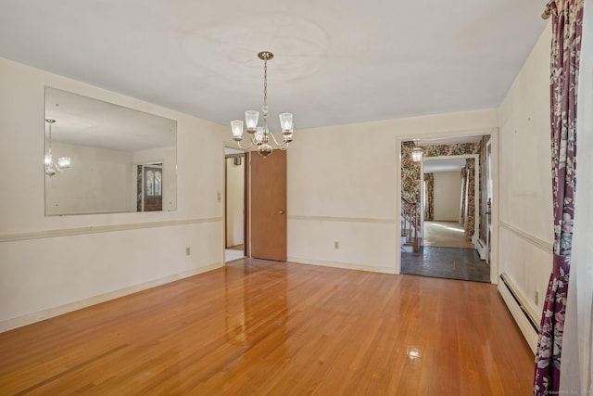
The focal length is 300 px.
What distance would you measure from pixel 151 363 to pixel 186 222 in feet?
8.43

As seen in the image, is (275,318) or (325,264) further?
(325,264)

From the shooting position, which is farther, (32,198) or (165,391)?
(32,198)

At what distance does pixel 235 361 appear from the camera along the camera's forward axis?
2176 mm

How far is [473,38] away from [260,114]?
2.84 metres

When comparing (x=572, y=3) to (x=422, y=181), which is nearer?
(x=572, y=3)

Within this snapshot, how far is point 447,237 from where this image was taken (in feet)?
27.9

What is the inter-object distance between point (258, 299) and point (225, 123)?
117 inches

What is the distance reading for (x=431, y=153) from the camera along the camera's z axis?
746cm

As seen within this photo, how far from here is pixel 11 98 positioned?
2.74 m

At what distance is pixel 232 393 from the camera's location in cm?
182

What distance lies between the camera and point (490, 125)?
409 centimetres

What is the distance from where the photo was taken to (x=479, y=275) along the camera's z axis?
4484 millimetres

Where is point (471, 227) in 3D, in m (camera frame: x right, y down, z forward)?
(4.67, 0.79, 7.95)

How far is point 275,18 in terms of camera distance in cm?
206

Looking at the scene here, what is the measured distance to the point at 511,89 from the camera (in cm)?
326

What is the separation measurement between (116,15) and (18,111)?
1.62 meters

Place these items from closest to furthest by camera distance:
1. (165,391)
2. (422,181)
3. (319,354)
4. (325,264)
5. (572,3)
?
1. (572,3)
2. (165,391)
3. (319,354)
4. (325,264)
5. (422,181)

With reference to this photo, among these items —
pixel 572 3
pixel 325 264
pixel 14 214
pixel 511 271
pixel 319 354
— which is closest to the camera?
pixel 572 3

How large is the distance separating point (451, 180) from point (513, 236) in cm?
1170

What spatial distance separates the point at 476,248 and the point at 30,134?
7.77 meters

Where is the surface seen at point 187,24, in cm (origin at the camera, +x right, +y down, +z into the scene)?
(-78, -125, 214)

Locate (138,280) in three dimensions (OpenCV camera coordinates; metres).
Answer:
(-2.02, 1.05, 3.80)
